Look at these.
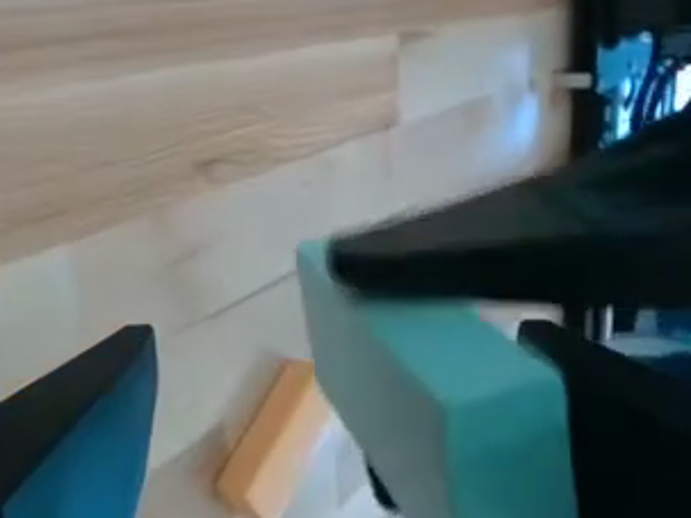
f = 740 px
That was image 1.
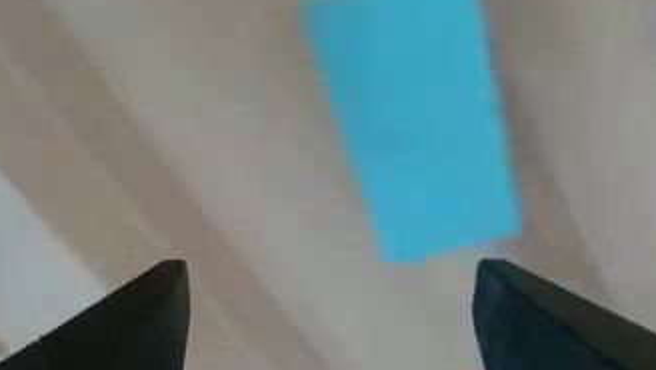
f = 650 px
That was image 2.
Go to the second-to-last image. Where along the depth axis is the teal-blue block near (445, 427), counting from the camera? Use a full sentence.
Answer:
The depth of the teal-blue block near (445, 427) is 8.4 cm.
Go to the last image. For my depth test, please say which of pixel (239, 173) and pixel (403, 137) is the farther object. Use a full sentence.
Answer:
Seen from the camera, of pixel (239, 173) and pixel (403, 137) the further one is pixel (239, 173).
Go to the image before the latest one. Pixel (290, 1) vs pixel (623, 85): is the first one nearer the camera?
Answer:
yes
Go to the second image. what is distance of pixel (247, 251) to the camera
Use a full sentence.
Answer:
Looking through the camera, pixel (247, 251) is about 16.0 cm away.
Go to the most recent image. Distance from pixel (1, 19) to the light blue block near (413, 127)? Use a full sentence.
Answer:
Going straight from the light blue block near (413, 127) to pixel (1, 19) covers 8.5 cm.
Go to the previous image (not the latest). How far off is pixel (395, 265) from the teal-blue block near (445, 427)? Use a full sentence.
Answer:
The real-world distance between the teal-blue block near (445, 427) and pixel (395, 265) is approximately 3.0 cm.
